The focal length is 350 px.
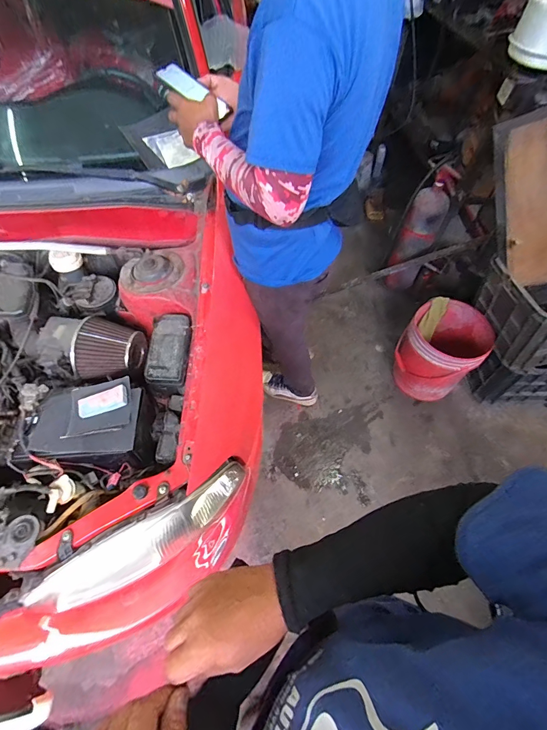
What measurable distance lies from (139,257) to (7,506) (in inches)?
26.15

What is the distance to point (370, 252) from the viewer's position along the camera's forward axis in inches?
79.35

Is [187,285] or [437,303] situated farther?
[437,303]

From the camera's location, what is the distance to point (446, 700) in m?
0.183

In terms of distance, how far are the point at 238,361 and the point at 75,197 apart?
25.81 inches

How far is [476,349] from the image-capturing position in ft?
5.162

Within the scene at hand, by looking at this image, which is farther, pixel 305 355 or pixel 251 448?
pixel 305 355

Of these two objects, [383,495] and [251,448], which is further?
[383,495]

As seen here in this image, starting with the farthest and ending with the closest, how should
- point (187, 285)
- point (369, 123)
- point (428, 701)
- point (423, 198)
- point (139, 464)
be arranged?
point (423, 198) > point (187, 285) > point (139, 464) > point (369, 123) > point (428, 701)

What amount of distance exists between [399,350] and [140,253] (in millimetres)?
1123

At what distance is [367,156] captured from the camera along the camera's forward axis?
2.292 metres

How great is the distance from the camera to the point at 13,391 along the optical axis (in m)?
0.945

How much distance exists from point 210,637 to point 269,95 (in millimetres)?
647

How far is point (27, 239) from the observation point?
1014mm

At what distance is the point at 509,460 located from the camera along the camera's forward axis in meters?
1.505

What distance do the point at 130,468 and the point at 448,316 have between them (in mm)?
1385

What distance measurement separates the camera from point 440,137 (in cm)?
171.9

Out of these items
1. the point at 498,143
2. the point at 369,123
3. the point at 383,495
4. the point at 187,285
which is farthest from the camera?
the point at 383,495

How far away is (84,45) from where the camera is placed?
1716 mm

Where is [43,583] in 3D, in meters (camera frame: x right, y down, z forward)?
(-0.461, 0.437, 0.706)

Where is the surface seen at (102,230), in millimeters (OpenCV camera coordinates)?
(-500, -393, 1029)

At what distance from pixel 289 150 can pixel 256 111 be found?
7.0 cm

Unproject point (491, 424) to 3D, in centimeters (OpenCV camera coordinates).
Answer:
(100.5, 27.5, 162.2)
